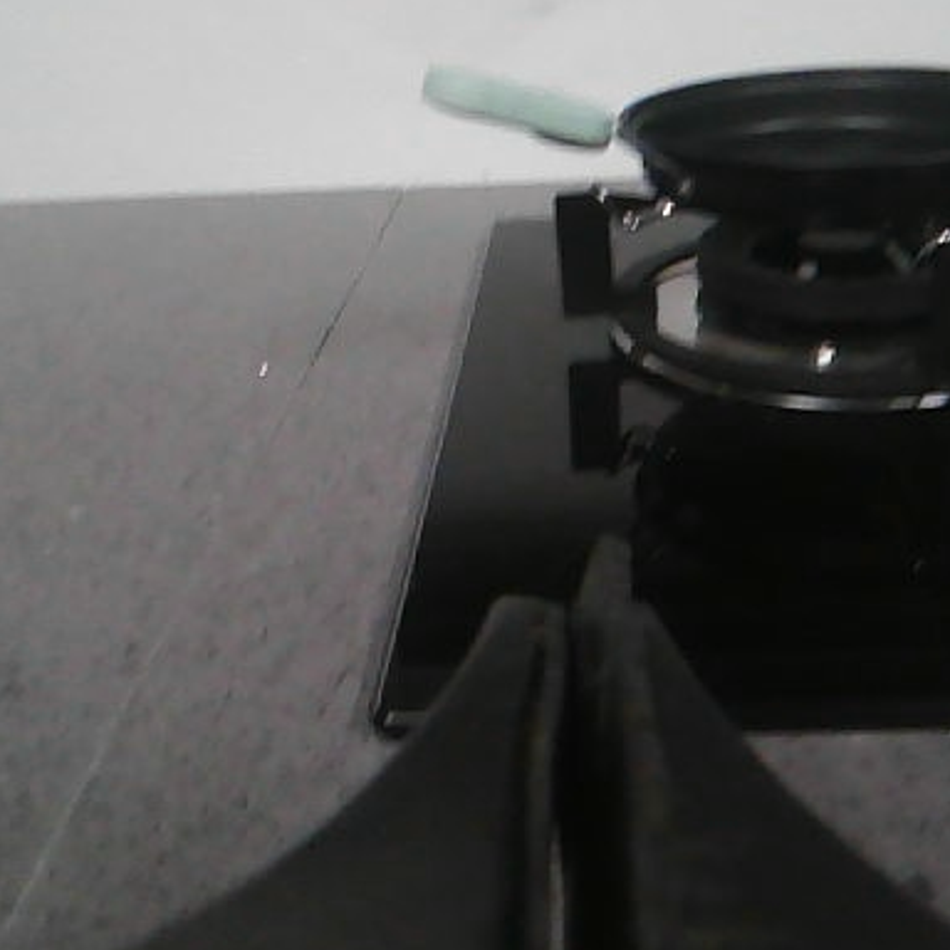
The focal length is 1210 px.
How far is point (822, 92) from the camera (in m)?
0.518
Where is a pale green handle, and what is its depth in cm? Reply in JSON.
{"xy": [570, 119], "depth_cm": 39.6}
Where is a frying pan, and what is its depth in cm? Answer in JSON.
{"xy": [884, 137], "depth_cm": 50.6}
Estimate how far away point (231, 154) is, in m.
0.728
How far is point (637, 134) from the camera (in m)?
0.429
